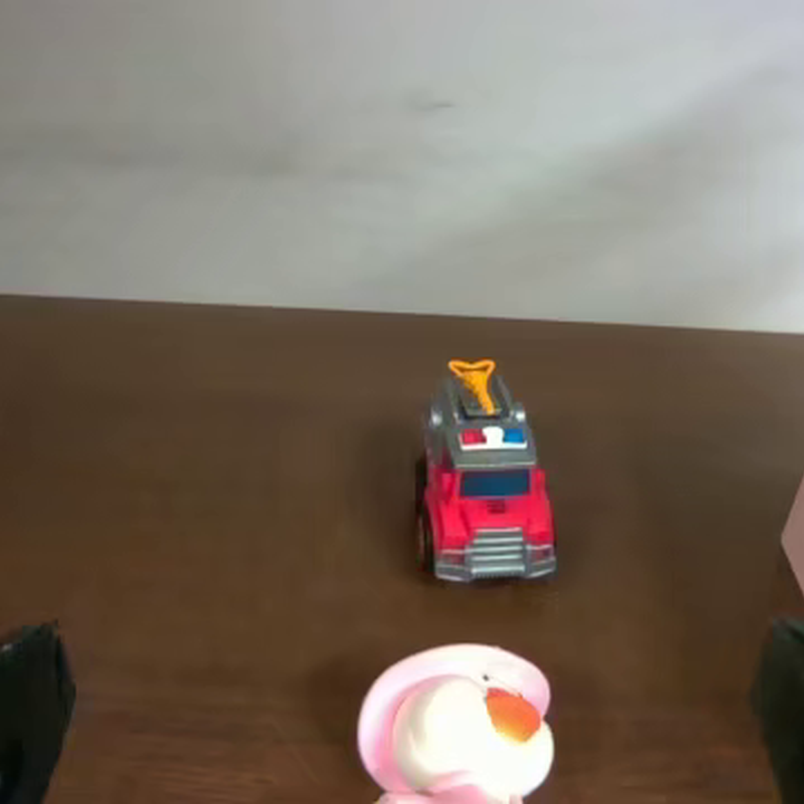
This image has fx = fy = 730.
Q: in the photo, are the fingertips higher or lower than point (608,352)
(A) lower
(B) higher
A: (A) lower
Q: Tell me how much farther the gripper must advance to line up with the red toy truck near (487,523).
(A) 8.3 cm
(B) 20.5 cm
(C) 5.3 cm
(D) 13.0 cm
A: (B) 20.5 cm
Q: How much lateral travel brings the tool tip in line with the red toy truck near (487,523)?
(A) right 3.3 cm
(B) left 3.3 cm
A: (A) right 3.3 cm
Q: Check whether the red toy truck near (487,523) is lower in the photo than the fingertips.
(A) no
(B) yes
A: (A) no
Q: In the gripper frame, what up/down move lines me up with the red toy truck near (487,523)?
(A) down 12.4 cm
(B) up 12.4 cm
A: (A) down 12.4 cm
